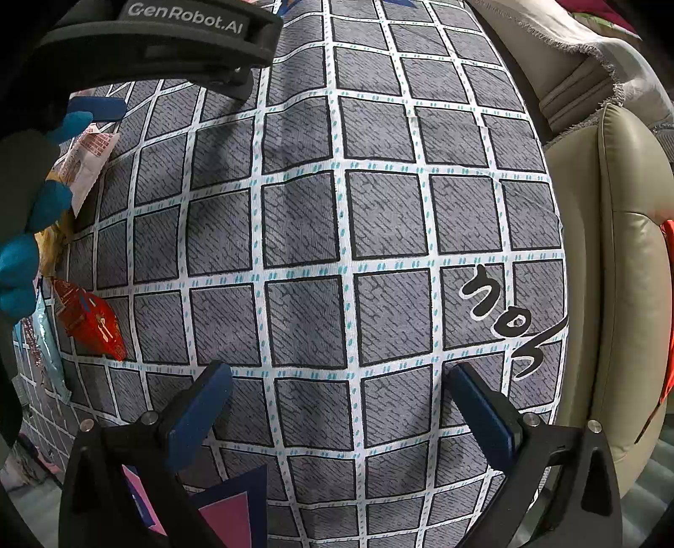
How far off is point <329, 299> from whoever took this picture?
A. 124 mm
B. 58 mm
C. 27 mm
A
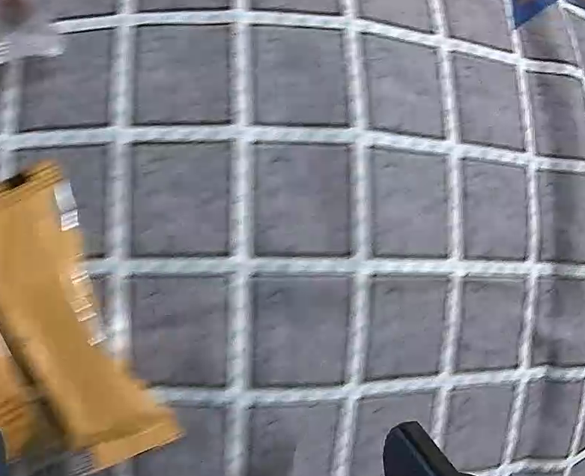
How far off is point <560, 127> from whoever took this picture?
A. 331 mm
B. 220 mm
B
